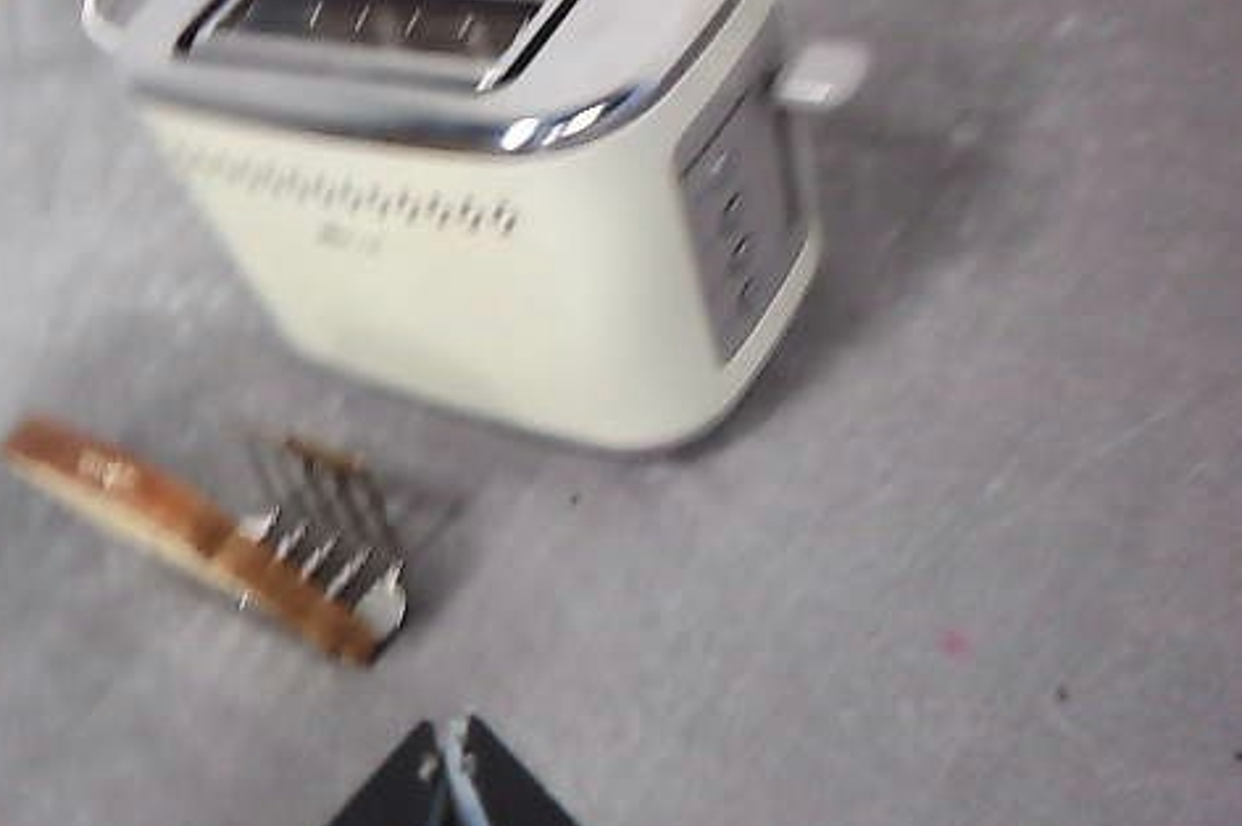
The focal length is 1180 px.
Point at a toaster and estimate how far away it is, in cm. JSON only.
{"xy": [482, 145], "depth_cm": 37.1}
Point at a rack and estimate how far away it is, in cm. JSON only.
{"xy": [338, 540], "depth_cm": 52.8}
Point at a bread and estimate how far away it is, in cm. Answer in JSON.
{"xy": [180, 530], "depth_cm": 39.1}
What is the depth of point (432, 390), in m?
0.530
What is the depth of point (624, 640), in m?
0.456
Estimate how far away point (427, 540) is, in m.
0.515
